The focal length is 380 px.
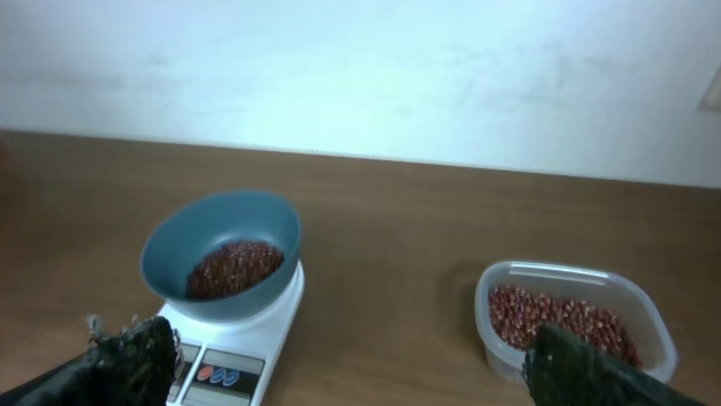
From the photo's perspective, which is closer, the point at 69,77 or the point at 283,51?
the point at 283,51

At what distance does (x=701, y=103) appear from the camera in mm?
526

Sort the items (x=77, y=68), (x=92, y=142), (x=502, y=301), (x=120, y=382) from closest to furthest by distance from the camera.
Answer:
(x=120, y=382) < (x=502, y=301) < (x=77, y=68) < (x=92, y=142)

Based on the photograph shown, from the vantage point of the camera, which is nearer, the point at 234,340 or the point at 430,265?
the point at 234,340

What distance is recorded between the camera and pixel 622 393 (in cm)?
6.5

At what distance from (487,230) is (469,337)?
0.598ft

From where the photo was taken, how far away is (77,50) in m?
0.692

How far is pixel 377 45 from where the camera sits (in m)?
0.573

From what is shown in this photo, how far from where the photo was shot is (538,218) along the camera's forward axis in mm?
557

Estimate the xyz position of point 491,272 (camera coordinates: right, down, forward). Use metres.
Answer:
(0.135, 0.072, 0.387)

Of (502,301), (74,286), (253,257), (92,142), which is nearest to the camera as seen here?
(502,301)

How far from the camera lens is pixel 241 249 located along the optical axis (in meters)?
0.465

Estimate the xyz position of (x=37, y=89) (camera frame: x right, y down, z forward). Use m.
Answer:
(-0.679, -0.239, 0.770)

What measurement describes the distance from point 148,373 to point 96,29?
794mm

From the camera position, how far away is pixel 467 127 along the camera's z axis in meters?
0.625

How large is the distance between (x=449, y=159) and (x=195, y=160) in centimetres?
48.2

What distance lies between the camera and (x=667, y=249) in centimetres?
50.1

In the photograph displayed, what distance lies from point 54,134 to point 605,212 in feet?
3.645

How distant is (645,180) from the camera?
615mm

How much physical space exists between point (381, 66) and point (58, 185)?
62.1 cm

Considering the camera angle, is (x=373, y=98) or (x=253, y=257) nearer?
(x=253, y=257)

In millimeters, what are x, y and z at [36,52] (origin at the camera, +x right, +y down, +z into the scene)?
(-632, -293, 715)

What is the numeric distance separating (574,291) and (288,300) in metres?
0.310
